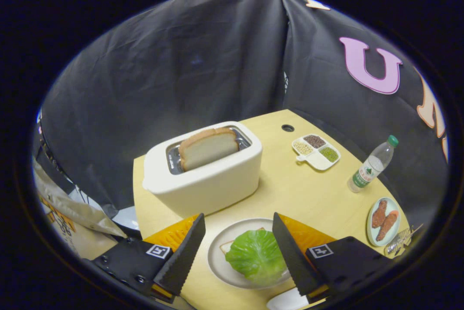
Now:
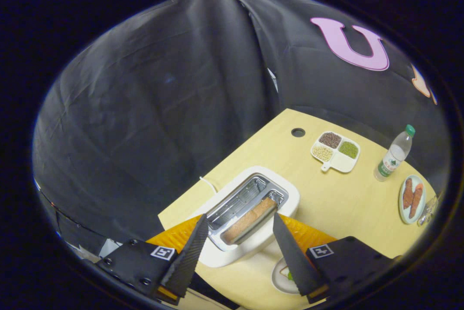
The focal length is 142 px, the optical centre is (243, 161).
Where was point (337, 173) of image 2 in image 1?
[311, 168]
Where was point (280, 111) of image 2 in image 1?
[280, 109]
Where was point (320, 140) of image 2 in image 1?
[304, 138]
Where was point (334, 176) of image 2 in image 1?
[306, 170]
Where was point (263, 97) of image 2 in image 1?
[270, 93]
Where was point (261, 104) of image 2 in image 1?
[266, 98]
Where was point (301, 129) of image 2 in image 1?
[291, 126]
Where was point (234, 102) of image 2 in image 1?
[243, 90]
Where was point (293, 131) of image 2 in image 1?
[284, 126]
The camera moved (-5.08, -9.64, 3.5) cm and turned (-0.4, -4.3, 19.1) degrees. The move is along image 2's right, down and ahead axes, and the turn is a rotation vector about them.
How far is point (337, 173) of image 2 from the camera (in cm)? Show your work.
In image 1: (311, 168)
Lens distortion: too large to triangulate
Depth ≈ 36.9 cm
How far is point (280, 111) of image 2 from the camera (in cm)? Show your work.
In image 1: (280, 109)
Lens distortion: too large to triangulate
Depth ≈ 72.2 cm
